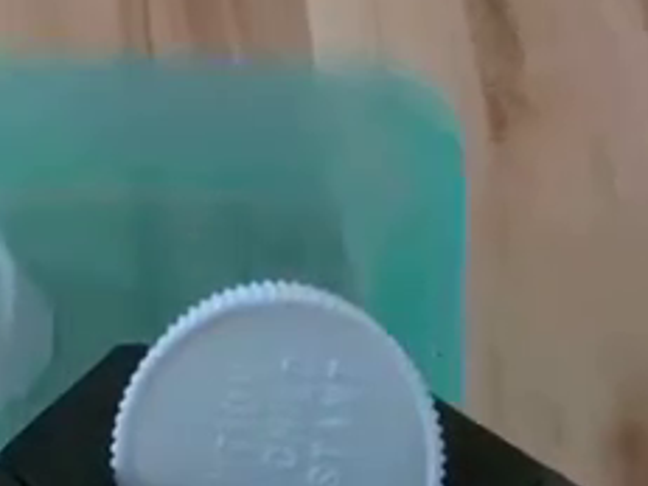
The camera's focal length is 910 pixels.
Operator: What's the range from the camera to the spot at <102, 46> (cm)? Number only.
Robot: 27.2
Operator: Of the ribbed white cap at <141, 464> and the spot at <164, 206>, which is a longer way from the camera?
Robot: spot at <164, 206>
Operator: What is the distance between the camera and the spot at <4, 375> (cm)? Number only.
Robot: 21.2
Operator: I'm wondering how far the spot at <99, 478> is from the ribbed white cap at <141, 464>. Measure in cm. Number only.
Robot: 0.4
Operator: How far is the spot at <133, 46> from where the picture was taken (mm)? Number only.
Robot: 272
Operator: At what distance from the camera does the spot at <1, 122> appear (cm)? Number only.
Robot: 24.2
